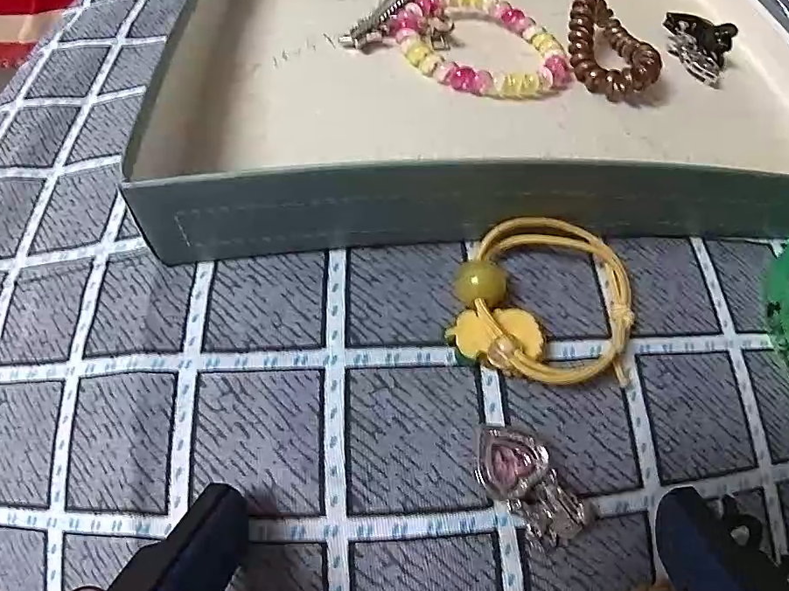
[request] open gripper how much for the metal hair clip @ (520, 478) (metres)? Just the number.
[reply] 0.015
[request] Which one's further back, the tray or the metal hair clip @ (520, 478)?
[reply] tray
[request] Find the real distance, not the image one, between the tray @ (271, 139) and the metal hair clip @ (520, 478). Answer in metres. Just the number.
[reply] 0.132
